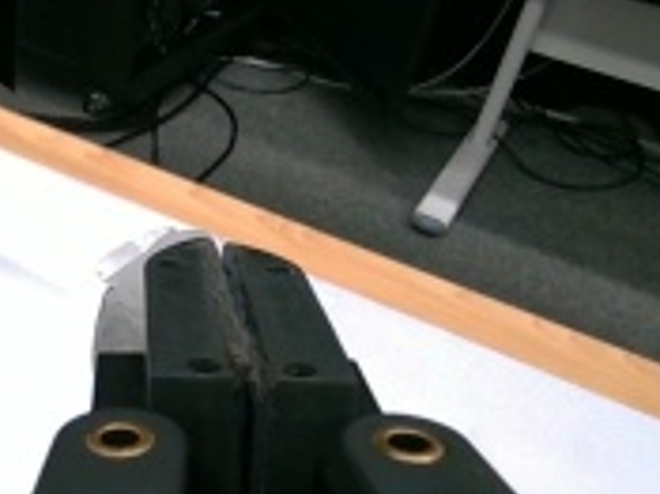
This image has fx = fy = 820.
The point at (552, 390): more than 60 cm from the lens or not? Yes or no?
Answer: No
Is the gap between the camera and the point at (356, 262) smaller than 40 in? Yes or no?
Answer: Yes
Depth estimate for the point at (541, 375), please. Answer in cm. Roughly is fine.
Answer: Approximately 41 cm
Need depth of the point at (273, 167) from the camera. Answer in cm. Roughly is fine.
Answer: Approximately 174 cm
